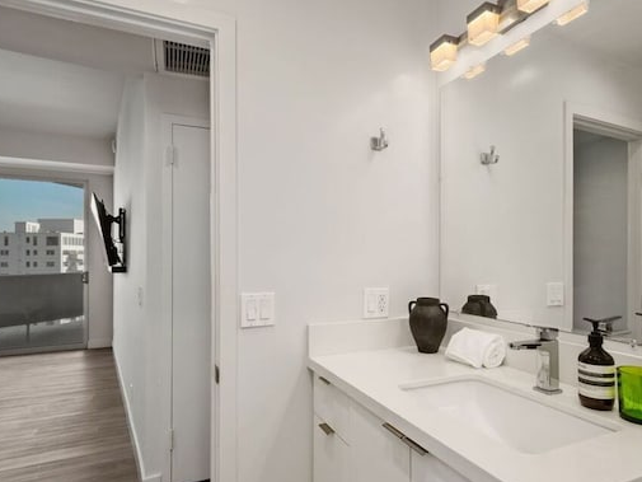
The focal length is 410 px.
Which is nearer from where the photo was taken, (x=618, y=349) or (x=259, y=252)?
(x=618, y=349)

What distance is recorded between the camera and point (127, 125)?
352cm

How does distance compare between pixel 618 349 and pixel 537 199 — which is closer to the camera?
pixel 618 349

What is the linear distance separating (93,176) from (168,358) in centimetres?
472

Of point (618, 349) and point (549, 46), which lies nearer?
point (618, 349)

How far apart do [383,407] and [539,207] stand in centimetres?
92

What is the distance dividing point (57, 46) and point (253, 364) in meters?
1.97

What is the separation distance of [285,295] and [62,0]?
1203mm

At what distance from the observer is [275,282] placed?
5.18 feet

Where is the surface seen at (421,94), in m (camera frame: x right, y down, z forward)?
(0.47, -0.67, 1.87)

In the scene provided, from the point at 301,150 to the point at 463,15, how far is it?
922 mm

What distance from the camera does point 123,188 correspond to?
396 centimetres

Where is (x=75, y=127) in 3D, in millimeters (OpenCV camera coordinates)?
(-2885, -1332, 5071)

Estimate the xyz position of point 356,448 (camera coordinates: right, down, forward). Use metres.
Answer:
(0.11, 0.64, 1.24)

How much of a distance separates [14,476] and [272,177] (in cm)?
258

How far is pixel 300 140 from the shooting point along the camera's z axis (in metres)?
1.63

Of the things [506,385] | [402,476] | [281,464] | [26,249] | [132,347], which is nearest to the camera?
[402,476]

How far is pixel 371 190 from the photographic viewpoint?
1751 millimetres

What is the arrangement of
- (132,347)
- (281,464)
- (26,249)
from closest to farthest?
(281,464) → (132,347) → (26,249)

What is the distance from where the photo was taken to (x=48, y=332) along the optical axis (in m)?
6.00

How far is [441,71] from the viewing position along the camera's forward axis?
1873mm

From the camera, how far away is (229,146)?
1.52m

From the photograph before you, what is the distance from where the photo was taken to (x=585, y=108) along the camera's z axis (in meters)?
1.32
